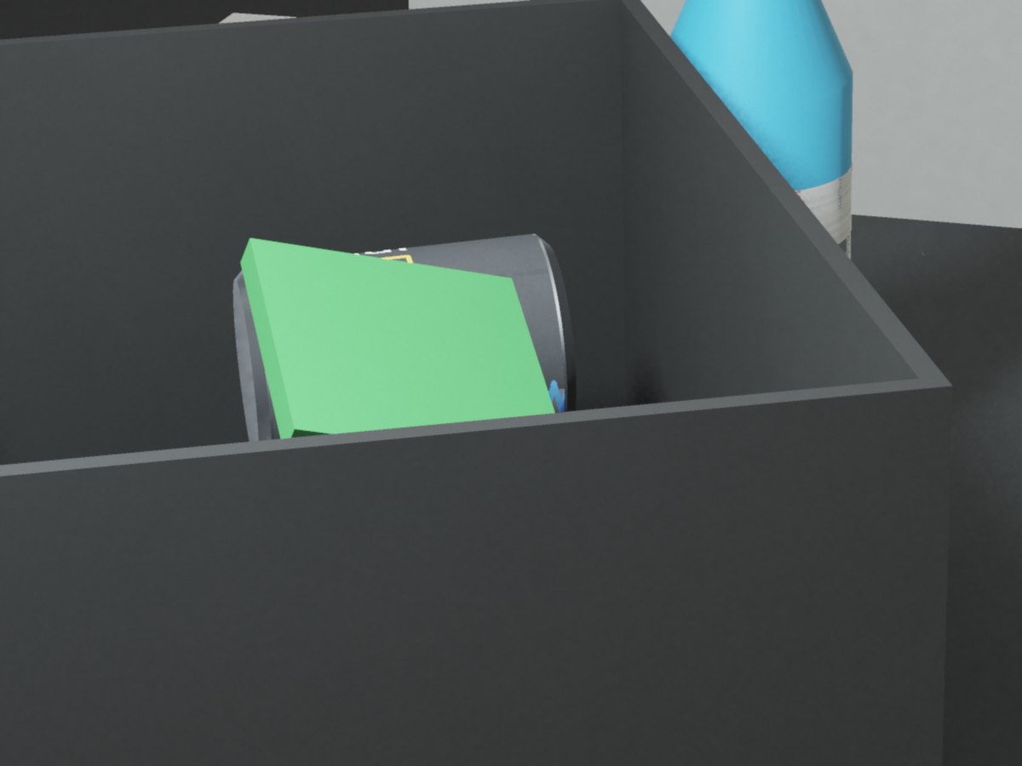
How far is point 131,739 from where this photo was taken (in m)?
0.858

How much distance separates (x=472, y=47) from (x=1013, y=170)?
4.279 ft

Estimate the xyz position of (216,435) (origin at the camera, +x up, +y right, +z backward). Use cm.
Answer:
(-2.0, -11.4, -125.6)

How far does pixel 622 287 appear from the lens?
1.263 meters

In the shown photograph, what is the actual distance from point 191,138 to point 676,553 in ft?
1.327

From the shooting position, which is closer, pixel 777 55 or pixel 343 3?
pixel 777 55

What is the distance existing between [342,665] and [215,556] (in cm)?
4.8

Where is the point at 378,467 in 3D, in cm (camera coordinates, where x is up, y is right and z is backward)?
(-2.2, -3.4, -84.1)

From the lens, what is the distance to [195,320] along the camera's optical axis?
123.7cm

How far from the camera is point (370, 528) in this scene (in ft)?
2.780

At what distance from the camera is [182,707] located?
85.7 centimetres

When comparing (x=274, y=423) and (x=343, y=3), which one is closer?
(x=274, y=423)

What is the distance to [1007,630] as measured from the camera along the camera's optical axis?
3.978ft

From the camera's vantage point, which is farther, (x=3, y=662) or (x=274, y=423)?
(x=274, y=423)

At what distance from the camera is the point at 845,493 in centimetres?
86.8

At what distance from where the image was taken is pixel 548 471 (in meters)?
0.850

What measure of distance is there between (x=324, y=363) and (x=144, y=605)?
146 millimetres

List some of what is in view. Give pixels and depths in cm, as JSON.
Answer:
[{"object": "tile", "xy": [387, 342], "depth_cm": 98.9}]
